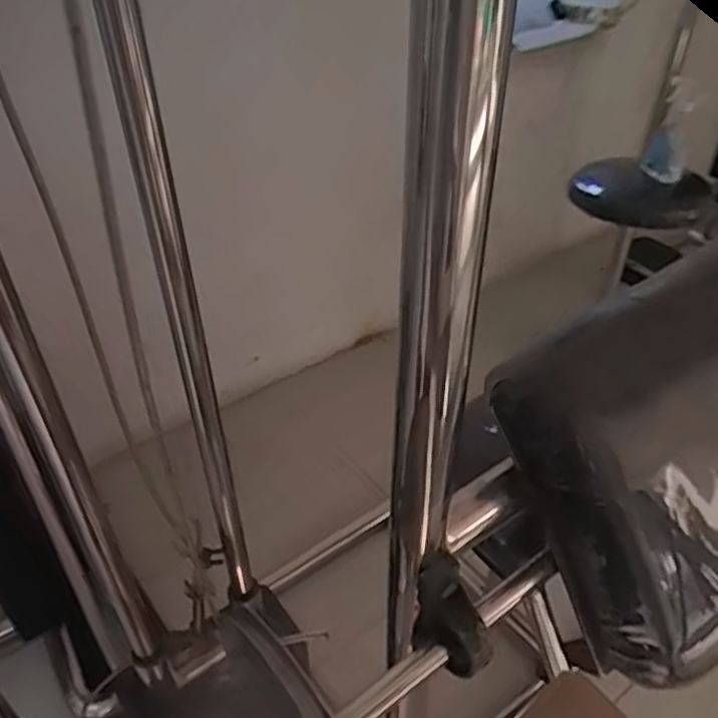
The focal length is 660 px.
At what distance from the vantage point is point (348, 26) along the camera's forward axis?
111.2 cm

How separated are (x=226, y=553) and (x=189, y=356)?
0.233 m

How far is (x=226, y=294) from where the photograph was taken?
1.516m

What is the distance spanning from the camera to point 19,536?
1.198 meters

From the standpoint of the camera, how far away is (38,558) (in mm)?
1234

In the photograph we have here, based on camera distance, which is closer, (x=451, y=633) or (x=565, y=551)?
(x=451, y=633)

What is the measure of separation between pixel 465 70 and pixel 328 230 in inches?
51.17

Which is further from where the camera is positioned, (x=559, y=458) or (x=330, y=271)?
(x=330, y=271)

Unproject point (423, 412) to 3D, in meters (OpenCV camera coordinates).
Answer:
(0.048, 0.040, 0.492)

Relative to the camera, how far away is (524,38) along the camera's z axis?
2202 millimetres

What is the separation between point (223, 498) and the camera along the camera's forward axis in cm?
68.9

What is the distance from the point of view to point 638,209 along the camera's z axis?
1.755 m

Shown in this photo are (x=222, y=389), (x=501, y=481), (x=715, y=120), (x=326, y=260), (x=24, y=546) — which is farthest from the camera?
(x=715, y=120)

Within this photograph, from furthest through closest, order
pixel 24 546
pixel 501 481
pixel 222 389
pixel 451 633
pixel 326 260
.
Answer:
pixel 222 389
pixel 326 260
pixel 24 546
pixel 501 481
pixel 451 633

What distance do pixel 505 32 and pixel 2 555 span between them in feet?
4.107

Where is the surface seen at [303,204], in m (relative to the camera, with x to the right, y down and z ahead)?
(-0.121, -0.337, 1.441)

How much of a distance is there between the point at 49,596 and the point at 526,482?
3.457 feet

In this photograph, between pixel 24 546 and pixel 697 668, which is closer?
pixel 697 668

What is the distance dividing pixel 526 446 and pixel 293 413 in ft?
4.736

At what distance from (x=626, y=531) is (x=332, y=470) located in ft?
4.262

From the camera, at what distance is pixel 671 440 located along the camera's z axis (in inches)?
28.74

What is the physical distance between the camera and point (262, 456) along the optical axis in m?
1.875

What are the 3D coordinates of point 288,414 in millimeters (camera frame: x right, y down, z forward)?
(-213, 168, 1995)
